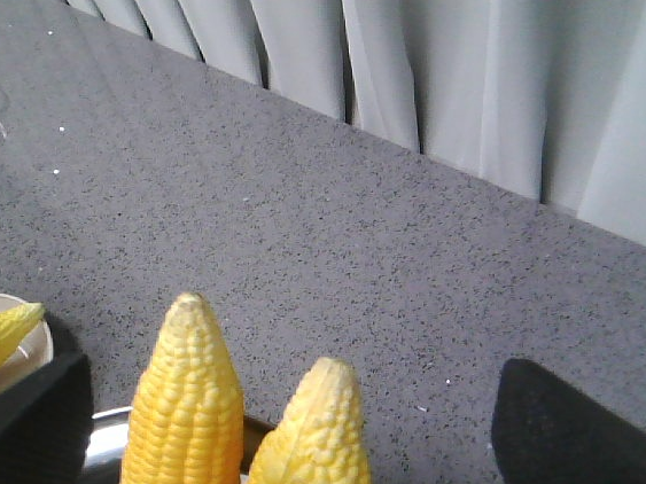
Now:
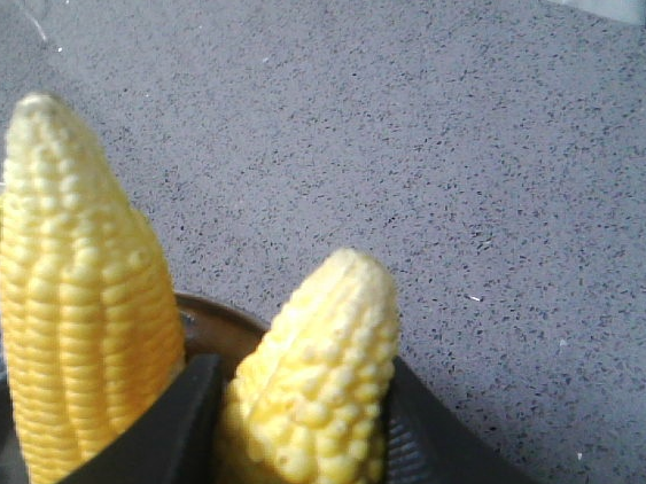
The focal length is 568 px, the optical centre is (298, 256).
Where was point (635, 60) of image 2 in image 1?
[532, 226]
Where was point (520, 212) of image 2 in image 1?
[453, 340]
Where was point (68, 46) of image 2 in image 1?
[63, 169]
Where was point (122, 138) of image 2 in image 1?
[117, 257]
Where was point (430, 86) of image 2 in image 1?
[382, 233]
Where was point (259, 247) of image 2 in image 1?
[244, 360]
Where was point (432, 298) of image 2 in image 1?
[389, 408]
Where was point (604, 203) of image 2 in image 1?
[514, 336]
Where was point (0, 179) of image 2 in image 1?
[0, 290]
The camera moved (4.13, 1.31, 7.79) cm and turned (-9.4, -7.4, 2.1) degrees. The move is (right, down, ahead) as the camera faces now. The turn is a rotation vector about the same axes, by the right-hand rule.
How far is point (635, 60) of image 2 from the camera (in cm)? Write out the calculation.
In image 1: (532, 226)
Lens distortion: small
Corrected for the turn = (532, 226) rotated by (9.4, 7.4, -2.1) degrees = (627, 115)
Shift in y = 115 − 60 = 55 px
Pixels from centre = 115 − 256 = -141 px
Depth = (focal length × move down − pixels from centre × move ahead) ÷ shift = (568 × 1.31 − (-141) × 7.79) ÷ 55 = (744.08 − (-1098.39)) ÷ 55 = 1842.47 ÷ 55 = 33.5 cm
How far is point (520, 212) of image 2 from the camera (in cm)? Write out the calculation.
In image 1: (453, 340)
Lens distortion: small
Corrected for the turn = (453, 340) rotated by (9.4, 7.4, -2.1) degrees = (535, 240)
Shift in y = 240 − 212 = 28 px
Pixels from centre = 240 − 256 = -16 px
Depth = (focal length × move down − pixels from centre × move ahead) ÷ shift = (568 × 1.31 − (-16) × 7.79) ÷ 28 = (744.08 − (-124.64)) ÷ 28 = 868.72 ÷ 28 = 31.0 cm
